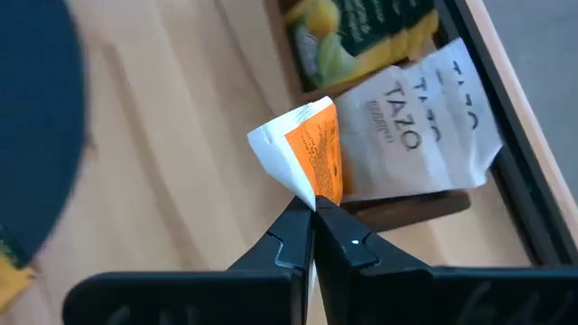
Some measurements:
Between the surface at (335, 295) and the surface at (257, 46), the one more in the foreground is the surface at (335, 295).
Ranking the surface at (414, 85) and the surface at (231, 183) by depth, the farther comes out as the surface at (231, 183).
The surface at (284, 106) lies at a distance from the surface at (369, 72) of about 7.4 cm.
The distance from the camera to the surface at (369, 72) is 17.0 cm.
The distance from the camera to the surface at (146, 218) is 23.3 cm.
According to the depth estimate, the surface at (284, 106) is 22.4 cm from the camera.
